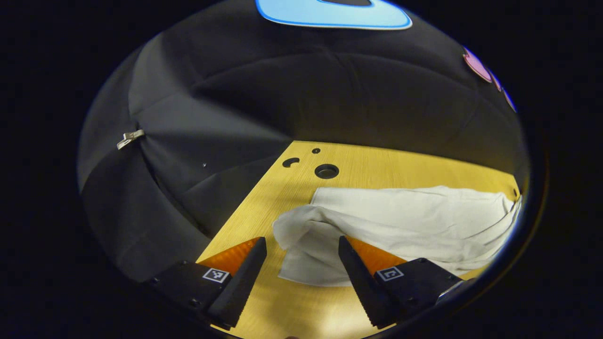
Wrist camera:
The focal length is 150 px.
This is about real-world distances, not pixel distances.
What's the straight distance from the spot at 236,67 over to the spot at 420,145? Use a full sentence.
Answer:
The distance separating the spot at 236,67 and the spot at 420,145 is roughly 19.8 inches.
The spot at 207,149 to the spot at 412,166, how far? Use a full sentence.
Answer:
The distance of the spot at 207,149 from the spot at 412,166 is about 23.4 inches.
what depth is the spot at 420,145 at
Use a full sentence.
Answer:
The distance between the lens and the spot at 420,145 is 11.8 inches.
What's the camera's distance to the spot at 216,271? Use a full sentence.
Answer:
Looking through the camera, the spot at 216,271 is about 2.5 inches away.
